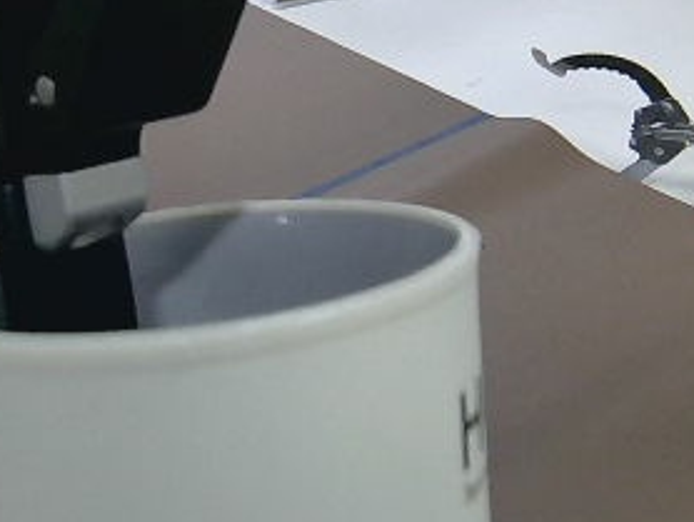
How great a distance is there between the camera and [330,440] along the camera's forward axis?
14.8 centimetres

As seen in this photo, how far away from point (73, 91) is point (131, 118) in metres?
0.013

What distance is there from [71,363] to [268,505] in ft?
0.102

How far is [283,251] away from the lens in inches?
8.65

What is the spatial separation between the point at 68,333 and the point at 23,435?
6.0 centimetres

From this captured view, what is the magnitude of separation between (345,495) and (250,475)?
0.013m

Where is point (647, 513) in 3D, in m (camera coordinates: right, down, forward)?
(0.126, 0.107, 0.511)

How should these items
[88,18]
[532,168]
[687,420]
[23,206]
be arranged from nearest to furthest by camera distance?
[88,18] → [23,206] → [687,420] → [532,168]

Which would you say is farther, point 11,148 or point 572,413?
point 572,413

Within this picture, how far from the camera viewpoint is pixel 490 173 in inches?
29.75

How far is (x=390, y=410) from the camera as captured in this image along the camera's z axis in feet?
0.501

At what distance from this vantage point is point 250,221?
0.723ft

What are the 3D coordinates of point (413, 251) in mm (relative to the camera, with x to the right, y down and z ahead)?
(11, -2, 199)

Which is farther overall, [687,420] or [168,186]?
[168,186]

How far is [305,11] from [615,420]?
2.728 feet

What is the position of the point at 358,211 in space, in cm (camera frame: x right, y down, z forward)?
(0.2, -0.9, 21.0)

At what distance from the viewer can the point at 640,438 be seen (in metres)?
0.549

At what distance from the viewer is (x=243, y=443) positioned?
0.145 metres

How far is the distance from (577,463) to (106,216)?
0.382 metres

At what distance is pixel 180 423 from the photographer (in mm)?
143

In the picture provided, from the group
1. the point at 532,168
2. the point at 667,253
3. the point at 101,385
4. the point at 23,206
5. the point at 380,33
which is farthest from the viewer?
the point at 380,33

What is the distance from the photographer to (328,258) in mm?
216

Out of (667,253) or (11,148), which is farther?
(667,253)
